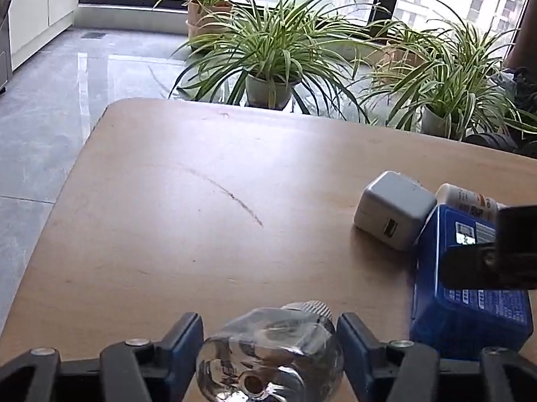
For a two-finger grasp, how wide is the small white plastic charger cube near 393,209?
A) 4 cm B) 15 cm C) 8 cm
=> A
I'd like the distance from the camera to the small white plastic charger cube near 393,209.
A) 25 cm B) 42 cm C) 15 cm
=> A
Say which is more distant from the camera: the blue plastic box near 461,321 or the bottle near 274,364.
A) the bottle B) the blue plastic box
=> B
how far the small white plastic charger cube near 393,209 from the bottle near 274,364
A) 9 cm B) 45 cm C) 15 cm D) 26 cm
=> C
